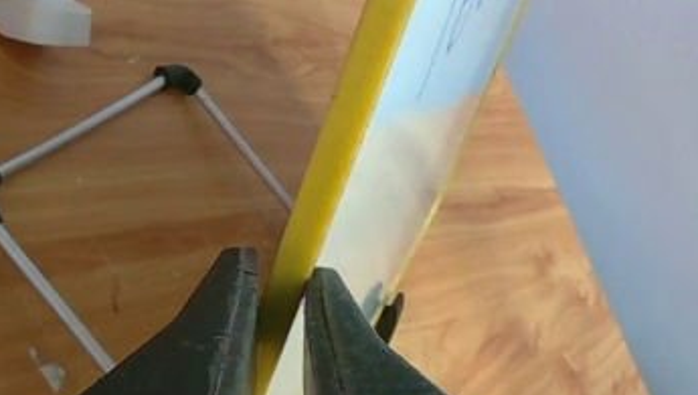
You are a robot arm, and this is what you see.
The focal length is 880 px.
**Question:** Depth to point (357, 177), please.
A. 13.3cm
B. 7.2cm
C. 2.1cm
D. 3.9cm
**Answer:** A.

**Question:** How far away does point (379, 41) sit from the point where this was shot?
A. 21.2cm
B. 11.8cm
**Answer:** B.

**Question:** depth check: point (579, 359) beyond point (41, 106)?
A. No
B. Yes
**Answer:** B.

